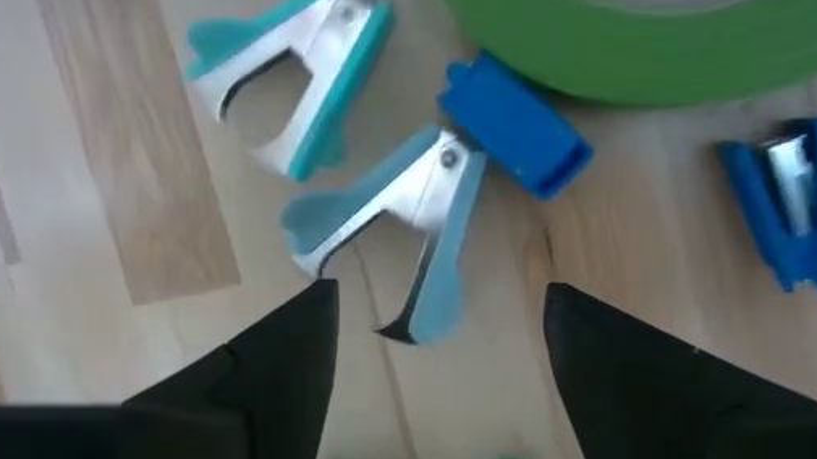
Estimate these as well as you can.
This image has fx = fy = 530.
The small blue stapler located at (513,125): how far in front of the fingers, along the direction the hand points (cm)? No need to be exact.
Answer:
2 centimeters
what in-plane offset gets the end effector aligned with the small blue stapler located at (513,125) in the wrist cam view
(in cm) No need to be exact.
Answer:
2 centimeters to the right, 3 centimeters up
